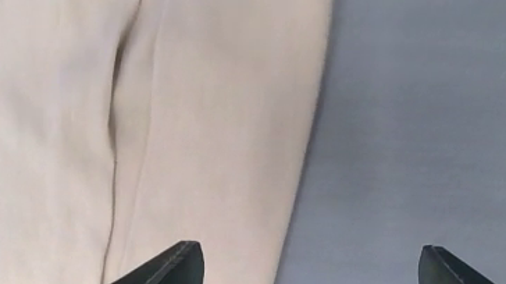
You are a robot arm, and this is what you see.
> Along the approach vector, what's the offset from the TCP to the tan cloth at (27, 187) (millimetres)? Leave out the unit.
100
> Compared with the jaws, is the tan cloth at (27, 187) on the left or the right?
left
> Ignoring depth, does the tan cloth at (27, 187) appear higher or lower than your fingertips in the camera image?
higher
